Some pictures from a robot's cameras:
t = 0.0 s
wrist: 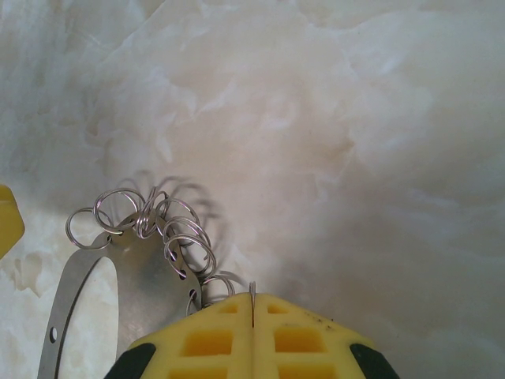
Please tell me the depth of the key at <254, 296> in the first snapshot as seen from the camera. 87mm
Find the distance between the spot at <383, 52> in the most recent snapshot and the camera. 104mm
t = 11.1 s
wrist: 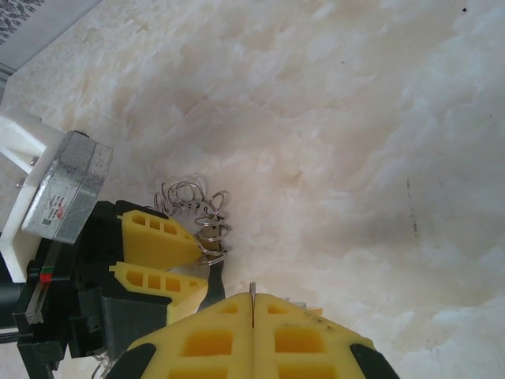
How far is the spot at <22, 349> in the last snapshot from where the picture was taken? 150mm
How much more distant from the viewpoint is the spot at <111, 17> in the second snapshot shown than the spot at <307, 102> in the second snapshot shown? 231mm
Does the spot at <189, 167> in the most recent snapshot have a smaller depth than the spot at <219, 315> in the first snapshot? no
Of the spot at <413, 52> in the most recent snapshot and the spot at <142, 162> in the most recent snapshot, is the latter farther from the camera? yes
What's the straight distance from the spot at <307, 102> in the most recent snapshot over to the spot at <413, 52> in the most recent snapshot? 72mm
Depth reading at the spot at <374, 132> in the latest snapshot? 190mm
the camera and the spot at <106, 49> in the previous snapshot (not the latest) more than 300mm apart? no
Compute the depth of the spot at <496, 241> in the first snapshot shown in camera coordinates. 82mm
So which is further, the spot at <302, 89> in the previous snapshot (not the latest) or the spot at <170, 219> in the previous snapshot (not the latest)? the spot at <170, 219> in the previous snapshot (not the latest)
